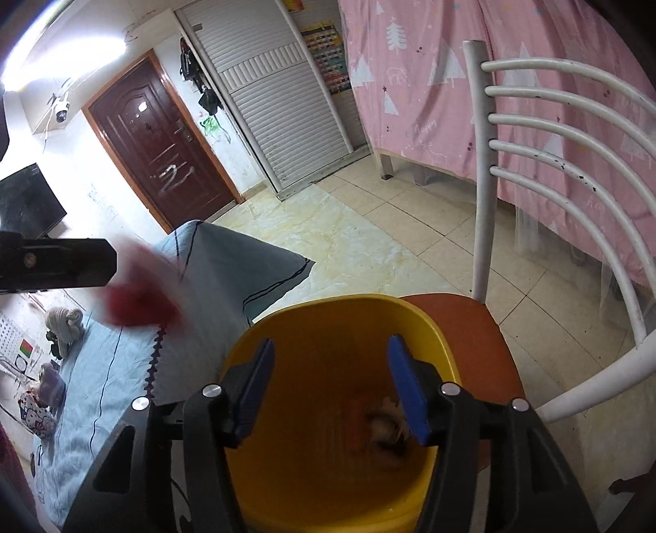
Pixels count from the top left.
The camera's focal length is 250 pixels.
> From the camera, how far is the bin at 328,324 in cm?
27.4 cm
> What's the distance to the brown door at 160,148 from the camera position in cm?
180.3 cm
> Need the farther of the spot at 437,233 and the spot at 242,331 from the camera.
the spot at 437,233
